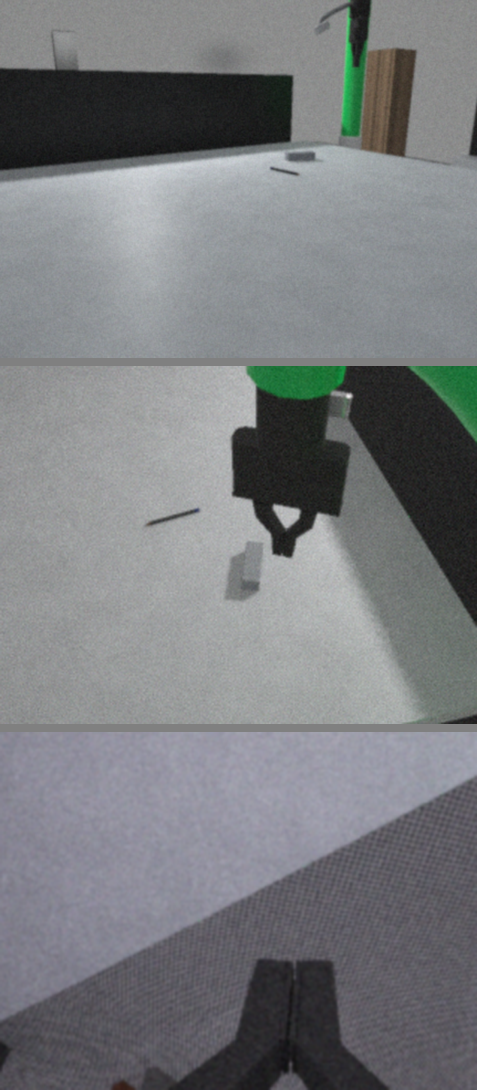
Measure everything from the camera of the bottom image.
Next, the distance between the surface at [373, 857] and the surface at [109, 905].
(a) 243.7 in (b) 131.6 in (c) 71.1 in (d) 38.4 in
(d)
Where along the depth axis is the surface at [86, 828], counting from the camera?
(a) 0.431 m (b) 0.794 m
(a)
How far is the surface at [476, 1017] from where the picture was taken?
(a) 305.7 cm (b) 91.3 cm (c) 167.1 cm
(c)
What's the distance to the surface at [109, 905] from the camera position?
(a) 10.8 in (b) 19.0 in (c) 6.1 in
(b)
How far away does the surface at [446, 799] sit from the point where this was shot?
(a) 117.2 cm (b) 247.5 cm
(a)
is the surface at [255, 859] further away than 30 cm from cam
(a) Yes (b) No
(a)
